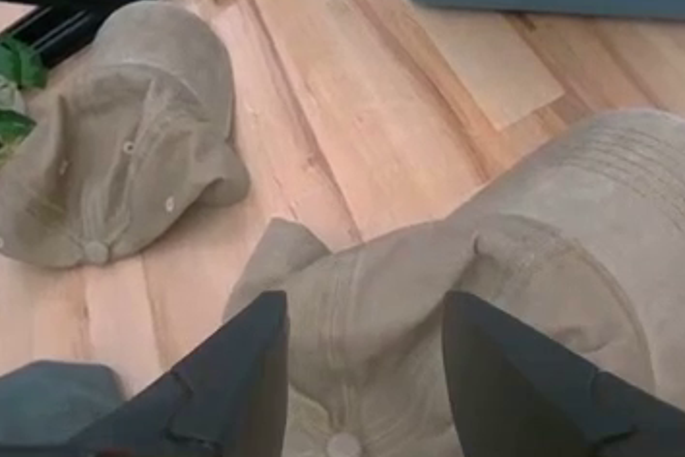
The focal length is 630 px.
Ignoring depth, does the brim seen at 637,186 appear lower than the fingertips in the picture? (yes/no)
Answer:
No.
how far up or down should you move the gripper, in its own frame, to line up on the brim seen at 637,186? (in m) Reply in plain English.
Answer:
The gripper's vertical error to the brim seen at 637,186, expressed in its own frame, is 0.023m down.
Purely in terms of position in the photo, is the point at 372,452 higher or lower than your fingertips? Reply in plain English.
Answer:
The point at 372,452 is lower in the photo.
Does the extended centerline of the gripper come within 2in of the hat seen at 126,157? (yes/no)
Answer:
No
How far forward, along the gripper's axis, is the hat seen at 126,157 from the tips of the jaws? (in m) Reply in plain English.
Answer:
The axial distance from the jaws to the hat seen at 126,157 is 0.295m.
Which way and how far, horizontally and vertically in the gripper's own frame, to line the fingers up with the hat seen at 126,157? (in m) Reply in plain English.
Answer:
The sideways and vertical offset from the gripper's axis to the hat seen at 126,157 is 0.131m left and 0.054m down.
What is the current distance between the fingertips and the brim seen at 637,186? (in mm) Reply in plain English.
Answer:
The Euclidean distance from the gripper fingertips to the brim seen at 637,186 is 188mm.
